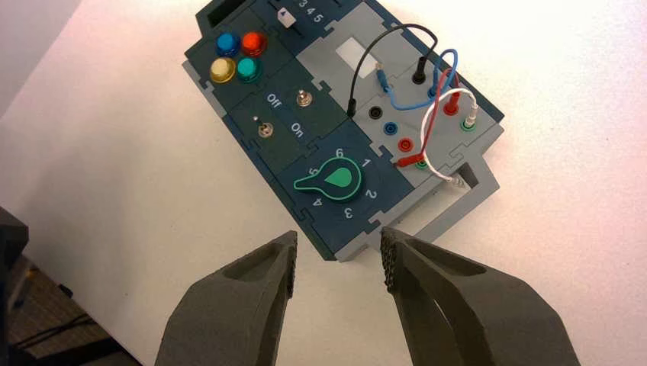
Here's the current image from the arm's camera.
Does the green knob sit beyond the 40 cm mark from the camera? (Y/N) -> N
How far into the scene is the surface at (133, 204), counting from the camera, in cm? -> 47.2 cm
In this picture, how far from the camera is the surface at (194, 239), in cm? -> 43.9 cm
